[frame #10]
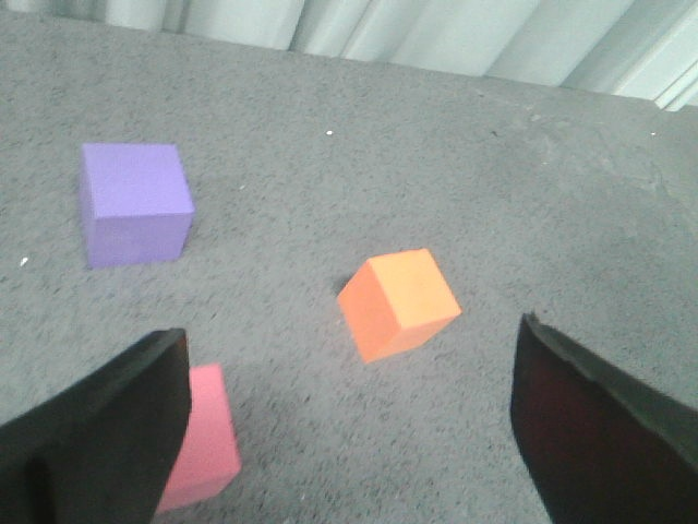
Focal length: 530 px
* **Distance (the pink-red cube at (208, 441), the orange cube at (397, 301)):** 15.9 centimetres
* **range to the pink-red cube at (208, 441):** 28.2 centimetres
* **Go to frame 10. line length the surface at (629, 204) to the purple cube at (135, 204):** 63.1 centimetres
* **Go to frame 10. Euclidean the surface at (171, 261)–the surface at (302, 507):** 19.2 centimetres
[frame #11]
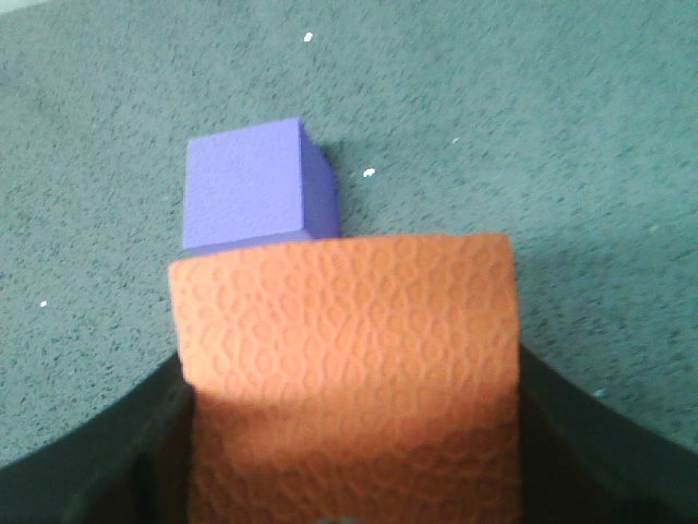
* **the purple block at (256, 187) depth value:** 25.0 centimetres
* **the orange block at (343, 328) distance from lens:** 8.9 centimetres
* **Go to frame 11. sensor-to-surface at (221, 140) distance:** 26.6 centimetres
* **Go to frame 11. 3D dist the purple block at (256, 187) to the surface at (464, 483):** 18.4 centimetres
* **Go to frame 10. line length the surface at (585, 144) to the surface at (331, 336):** 53.5 centimetres
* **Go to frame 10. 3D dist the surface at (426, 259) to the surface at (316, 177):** 15.1 centimetres
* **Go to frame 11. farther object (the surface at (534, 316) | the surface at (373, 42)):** the surface at (373, 42)
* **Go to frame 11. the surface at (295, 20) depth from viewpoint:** 36.4 centimetres
